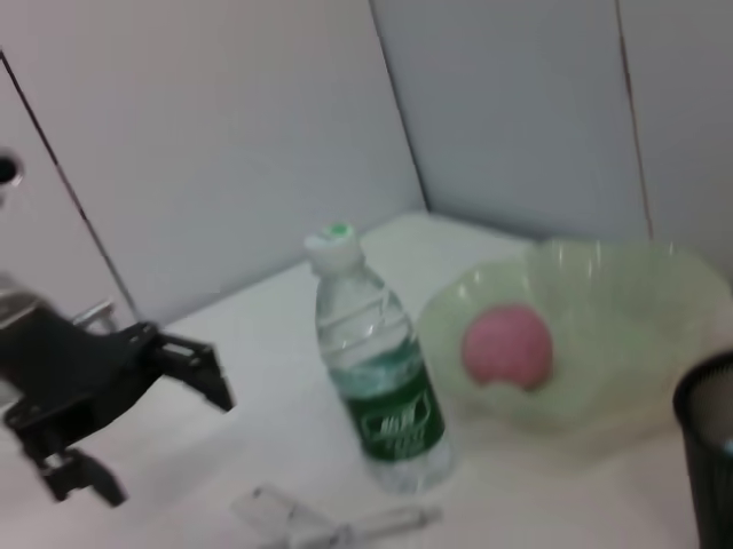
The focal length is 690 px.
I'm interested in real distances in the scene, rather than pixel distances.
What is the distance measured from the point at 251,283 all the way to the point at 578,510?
1.890ft

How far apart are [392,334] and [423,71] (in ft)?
1.638

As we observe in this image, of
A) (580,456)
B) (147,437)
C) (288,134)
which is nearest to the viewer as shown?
(580,456)

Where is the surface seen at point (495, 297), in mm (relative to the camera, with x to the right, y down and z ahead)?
(101, 18, 576)

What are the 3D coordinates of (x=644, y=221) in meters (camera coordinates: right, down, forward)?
(0.233, -0.048, 0.603)

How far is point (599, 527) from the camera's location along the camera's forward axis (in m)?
0.380

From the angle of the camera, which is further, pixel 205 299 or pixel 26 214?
pixel 205 299

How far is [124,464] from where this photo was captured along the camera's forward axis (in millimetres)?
581

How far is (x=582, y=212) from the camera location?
26.49 inches

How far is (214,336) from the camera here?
2.509 ft

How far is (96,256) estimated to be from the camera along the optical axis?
797 millimetres

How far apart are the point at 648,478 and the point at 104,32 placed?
0.667 m

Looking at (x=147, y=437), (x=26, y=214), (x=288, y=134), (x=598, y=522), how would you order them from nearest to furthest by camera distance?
(x=598, y=522), (x=147, y=437), (x=26, y=214), (x=288, y=134)

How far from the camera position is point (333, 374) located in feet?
1.380

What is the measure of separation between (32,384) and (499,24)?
1.653 feet

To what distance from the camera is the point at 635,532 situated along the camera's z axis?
0.370 metres

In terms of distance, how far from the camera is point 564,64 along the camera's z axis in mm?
602

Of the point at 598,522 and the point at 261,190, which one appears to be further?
the point at 261,190

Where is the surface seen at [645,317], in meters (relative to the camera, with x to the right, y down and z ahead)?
(0.205, 0.031, 0.529)

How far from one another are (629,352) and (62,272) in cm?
60.6

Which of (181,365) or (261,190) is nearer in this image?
(181,365)

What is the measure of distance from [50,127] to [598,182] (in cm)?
55.9

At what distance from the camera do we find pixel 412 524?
0.419 meters
